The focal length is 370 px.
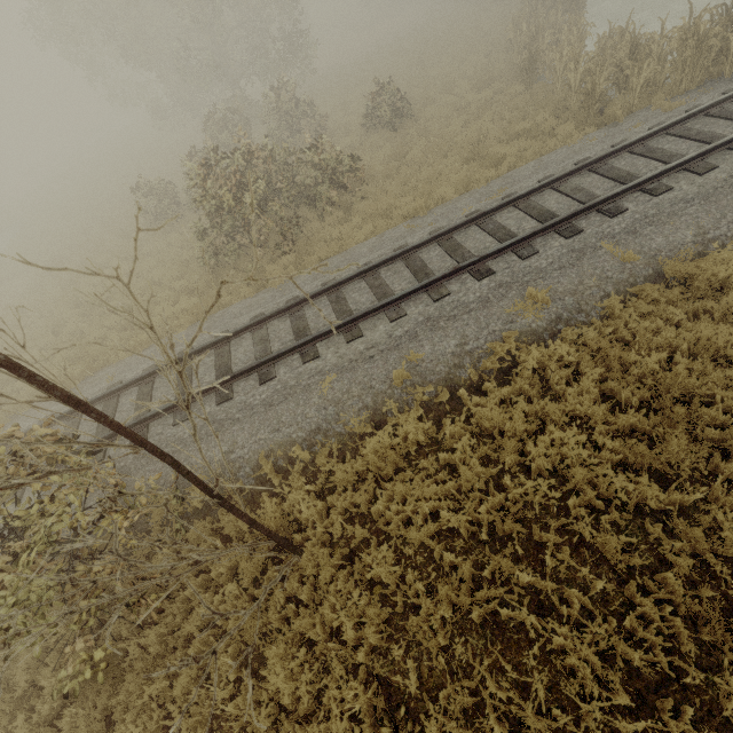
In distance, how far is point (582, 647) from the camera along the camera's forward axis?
13.0 feet

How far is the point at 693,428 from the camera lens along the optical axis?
213 inches

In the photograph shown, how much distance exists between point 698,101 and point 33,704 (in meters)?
18.6

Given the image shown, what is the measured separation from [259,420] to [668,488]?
22.3ft

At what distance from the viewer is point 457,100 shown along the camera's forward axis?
1578 cm

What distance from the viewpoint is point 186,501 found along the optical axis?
6707 mm

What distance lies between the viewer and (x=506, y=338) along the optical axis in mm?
6781

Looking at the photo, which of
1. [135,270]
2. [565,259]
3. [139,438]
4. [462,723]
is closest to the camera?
[139,438]

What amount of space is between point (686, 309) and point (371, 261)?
648 cm

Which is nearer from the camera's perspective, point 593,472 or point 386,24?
point 593,472

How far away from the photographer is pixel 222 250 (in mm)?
12102

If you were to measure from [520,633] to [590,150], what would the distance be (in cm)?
1129

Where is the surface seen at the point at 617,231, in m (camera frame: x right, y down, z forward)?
(5.18, -2.78, 7.56)

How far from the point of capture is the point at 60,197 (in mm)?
29984

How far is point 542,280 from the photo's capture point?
749cm

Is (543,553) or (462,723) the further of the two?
(543,553)

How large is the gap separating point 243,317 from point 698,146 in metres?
11.6

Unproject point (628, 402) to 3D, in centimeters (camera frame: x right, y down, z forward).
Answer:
(421, 58, 590)

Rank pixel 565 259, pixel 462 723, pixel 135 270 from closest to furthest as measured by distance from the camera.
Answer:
pixel 462 723
pixel 565 259
pixel 135 270

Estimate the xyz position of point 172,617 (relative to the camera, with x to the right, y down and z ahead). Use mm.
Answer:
(-2975, 3853, 5617)

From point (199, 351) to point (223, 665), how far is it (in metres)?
6.51

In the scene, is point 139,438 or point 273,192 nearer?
point 139,438
